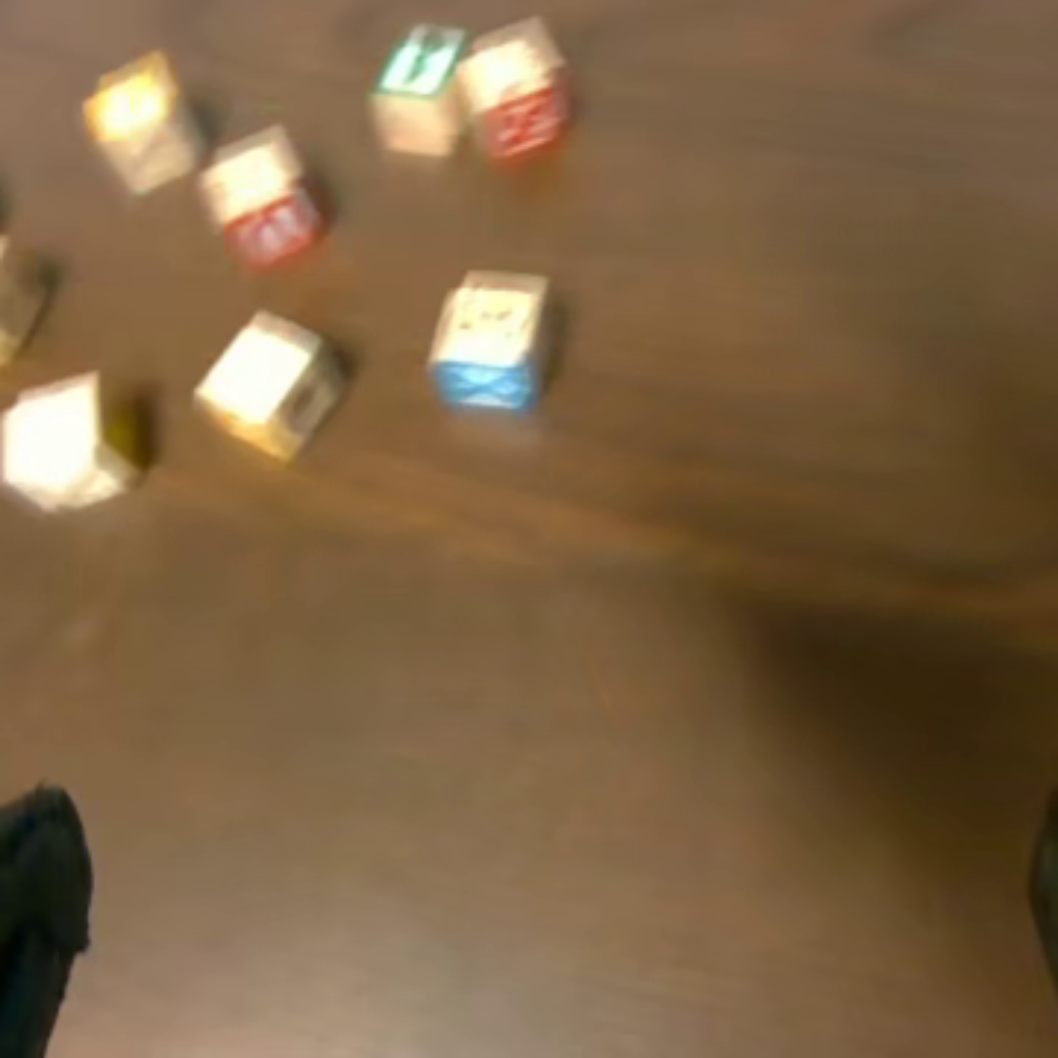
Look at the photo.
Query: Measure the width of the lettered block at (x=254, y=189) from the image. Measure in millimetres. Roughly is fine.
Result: 37 millimeters.
